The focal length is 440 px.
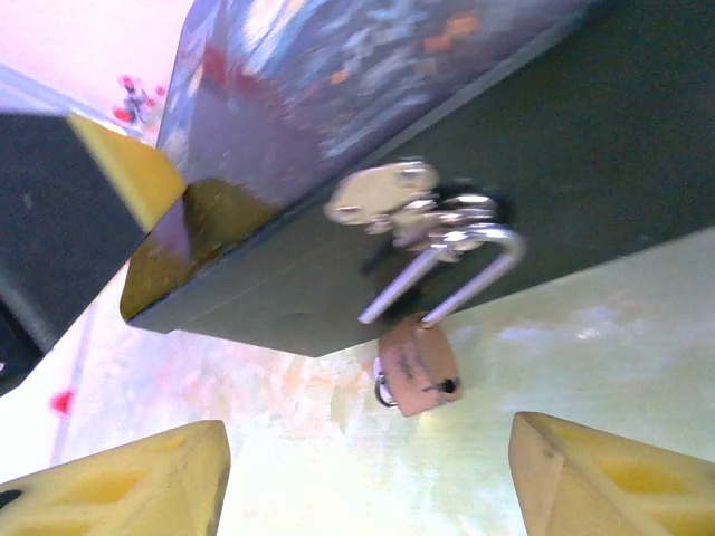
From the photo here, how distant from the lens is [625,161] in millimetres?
84

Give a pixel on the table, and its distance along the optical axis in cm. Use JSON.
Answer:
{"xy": [581, 335], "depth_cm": 12.5}

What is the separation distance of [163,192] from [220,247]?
34 mm

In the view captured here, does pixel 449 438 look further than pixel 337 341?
No

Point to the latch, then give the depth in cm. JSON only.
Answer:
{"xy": [391, 198], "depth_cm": 8.6}

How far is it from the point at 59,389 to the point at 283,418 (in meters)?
0.491

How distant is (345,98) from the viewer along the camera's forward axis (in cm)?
9.0

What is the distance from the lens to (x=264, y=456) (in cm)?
21.2

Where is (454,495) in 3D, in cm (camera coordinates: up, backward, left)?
(-7.2, -13.8, -3.0)

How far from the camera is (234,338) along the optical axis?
6.60 inches

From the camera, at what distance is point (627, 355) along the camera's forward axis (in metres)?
0.115

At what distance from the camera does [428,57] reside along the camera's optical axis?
75 millimetres

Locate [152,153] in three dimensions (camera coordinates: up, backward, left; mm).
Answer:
(36, -134, 65)

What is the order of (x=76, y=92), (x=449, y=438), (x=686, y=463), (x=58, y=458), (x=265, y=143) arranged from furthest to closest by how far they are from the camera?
1. (x=76, y=92)
2. (x=58, y=458)
3. (x=449, y=438)
4. (x=265, y=143)
5. (x=686, y=463)

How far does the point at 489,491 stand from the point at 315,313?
77 mm

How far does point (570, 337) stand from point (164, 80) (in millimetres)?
659

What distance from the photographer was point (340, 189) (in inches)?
3.35

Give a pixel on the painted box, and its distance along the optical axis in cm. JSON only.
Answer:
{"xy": [334, 91], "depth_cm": 9.4}

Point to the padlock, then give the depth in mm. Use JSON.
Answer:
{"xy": [418, 365], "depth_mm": 139}

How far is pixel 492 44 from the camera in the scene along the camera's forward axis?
0.065 metres

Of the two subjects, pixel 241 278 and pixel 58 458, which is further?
pixel 58 458
